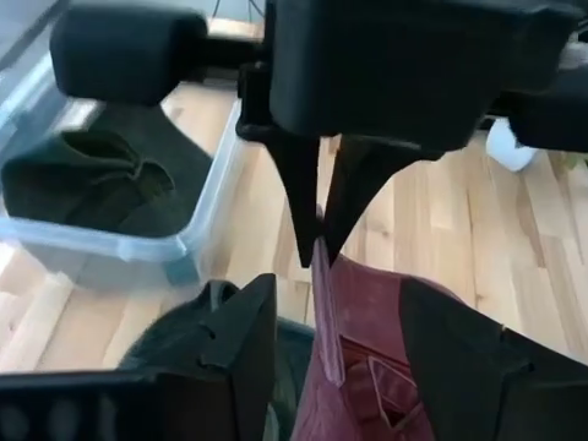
Q: how far away is the surface at 360,109 from the camera in this shot
A) 176 millimetres
B) 41 millimetres
C) 84 millimetres
A: C
Q: Work out how far the surface at 502,18 is from the camera's viewpoint.
A) 151 millimetres
B) 72 millimetres
C) 104 millimetres
A: B
Q: How far is the surface at 101,310 from where the picture was taken?
A) 388 millimetres
B) 723 millimetres
A: A
Q: What's the camera's distance to the surface at 135,54?
A) 119 millimetres
B) 220 millimetres
A: A
